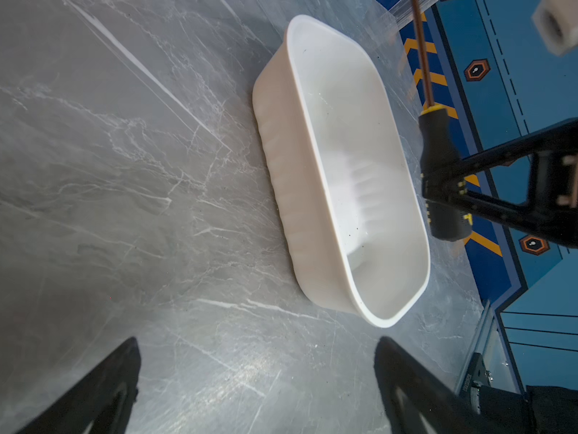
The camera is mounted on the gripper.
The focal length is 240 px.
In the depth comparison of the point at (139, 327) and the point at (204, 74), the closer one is the point at (139, 327).
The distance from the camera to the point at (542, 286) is 590 mm.
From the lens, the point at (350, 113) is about 318 mm away.
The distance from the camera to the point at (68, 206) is 119 mm.
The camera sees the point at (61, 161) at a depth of 120 mm.
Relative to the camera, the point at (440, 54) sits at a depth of 671 mm.
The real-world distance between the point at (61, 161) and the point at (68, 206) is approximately 24 mm.
